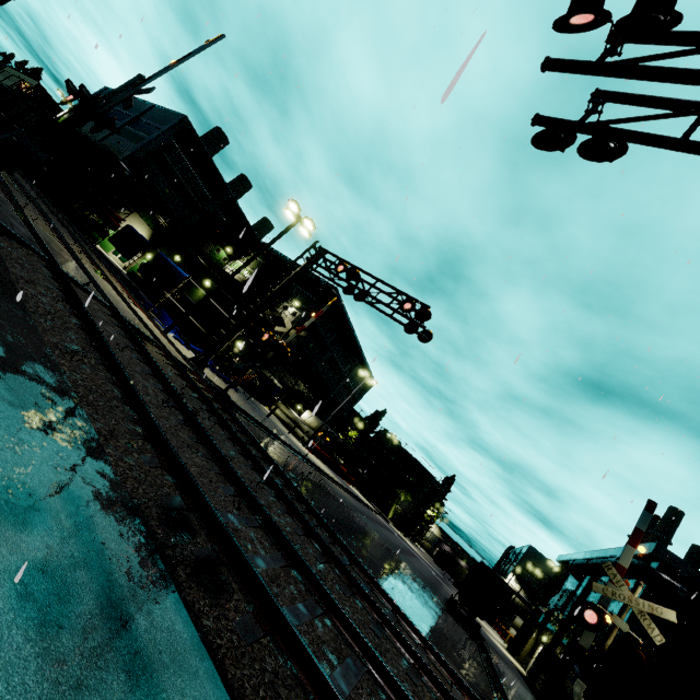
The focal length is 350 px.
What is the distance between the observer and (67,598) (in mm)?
2426

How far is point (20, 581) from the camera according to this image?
227cm

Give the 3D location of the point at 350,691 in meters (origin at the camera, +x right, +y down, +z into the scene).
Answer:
(0.01, 4.13, 4.23)

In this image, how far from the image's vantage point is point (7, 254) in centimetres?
776

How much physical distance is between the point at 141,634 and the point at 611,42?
8.68 metres

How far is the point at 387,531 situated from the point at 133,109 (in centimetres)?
5648

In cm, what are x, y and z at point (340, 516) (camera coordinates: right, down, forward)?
(-46, 826, 1733)

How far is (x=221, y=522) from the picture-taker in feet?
15.0

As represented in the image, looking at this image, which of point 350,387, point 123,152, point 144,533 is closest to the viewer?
point 144,533

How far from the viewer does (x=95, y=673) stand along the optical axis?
218cm

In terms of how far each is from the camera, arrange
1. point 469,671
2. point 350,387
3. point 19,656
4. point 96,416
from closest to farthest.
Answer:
point 19,656
point 96,416
point 469,671
point 350,387

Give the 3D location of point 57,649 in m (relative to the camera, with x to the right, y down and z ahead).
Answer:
(-1.77, 1.81, 2.12)

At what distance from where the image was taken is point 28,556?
2.46 metres

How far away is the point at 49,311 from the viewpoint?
22.4 feet

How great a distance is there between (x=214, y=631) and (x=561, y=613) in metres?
38.8

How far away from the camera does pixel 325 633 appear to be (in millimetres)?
4996

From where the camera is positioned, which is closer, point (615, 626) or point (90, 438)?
point (90, 438)

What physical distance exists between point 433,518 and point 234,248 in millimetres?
70656

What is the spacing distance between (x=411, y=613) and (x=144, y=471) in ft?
37.5

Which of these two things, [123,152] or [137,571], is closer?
[137,571]

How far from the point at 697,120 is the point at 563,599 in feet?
132

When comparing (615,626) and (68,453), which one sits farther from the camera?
(615,626)

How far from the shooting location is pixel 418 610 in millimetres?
13336
